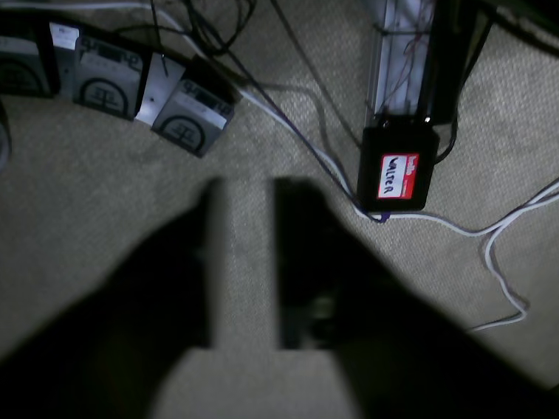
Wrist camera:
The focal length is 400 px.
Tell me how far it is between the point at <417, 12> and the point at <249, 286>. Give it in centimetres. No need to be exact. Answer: 57 centimetres.
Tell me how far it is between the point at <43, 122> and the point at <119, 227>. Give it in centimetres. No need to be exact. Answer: 22 centimetres.
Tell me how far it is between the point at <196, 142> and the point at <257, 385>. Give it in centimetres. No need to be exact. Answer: 71 centimetres.
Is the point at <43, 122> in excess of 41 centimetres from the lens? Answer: Yes.
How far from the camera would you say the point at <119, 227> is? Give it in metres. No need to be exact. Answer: 0.73 metres.
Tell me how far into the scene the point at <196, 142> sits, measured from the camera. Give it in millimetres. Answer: 599 millimetres.
